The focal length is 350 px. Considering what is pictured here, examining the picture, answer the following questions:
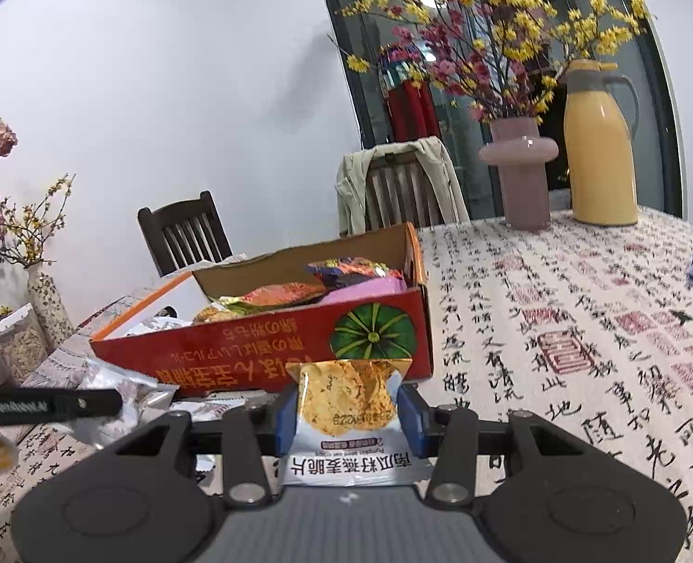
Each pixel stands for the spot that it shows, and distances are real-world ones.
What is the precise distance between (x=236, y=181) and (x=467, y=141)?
1390 millimetres

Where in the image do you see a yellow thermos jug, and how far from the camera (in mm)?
[600, 147], 444 mm

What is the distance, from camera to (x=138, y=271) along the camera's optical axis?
3.018 feet

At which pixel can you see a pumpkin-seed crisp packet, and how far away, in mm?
(345, 393), 124 mm

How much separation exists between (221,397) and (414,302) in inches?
6.91

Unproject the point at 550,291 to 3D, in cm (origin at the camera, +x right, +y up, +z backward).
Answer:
(20.9, -0.6, -31.1)

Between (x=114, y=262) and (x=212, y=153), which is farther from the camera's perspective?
(x=212, y=153)

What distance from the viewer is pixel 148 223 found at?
95.5 centimetres

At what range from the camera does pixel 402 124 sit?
141.9 centimetres

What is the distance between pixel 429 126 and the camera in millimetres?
1383

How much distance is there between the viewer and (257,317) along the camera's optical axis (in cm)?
22.9

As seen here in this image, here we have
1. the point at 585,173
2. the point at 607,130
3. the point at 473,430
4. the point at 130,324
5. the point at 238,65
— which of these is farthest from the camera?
the point at 238,65

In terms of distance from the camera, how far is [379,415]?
116 mm

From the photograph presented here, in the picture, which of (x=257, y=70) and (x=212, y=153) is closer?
(x=212, y=153)

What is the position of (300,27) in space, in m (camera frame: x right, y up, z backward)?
(-0.281, 1.570, -1.685)

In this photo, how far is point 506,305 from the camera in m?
0.31

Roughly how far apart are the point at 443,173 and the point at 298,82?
1118mm

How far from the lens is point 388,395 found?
0.12 m

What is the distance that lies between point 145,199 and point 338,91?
1.35 meters
